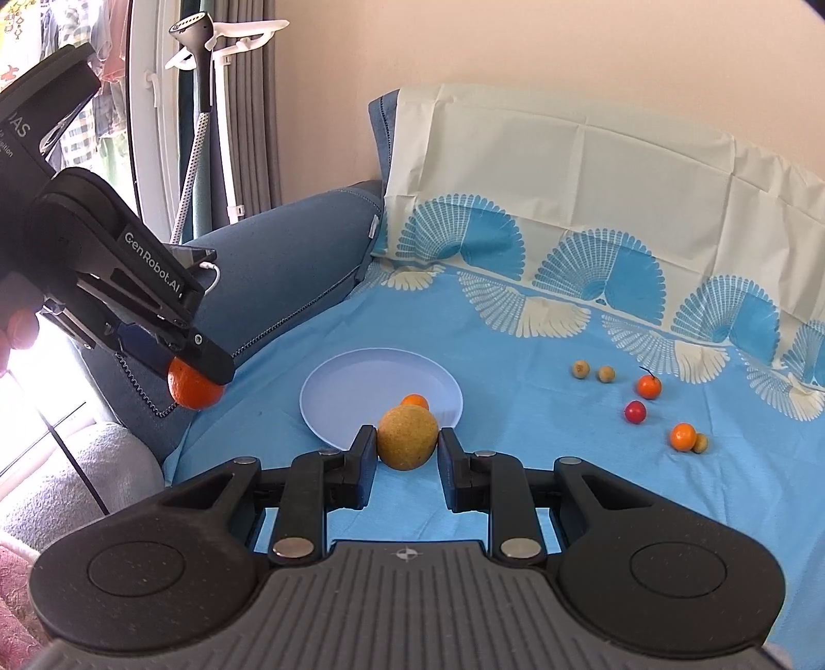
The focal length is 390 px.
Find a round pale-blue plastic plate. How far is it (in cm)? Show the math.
Position in the image: (350, 389)
Edges: (300, 410), (453, 378)
Size in pixels = √((453 - 300)² + (410 - 378)²) = 156 px
Real size ≈ 19.3 cm
Depth = focal length · real size / size in pixels = 390 · 19.3 / 156 = 48.2 cm
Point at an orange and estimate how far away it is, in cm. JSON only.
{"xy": [193, 391], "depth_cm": 19.0}
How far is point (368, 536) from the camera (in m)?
0.324
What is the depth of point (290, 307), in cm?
58.3
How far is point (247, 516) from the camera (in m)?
0.074
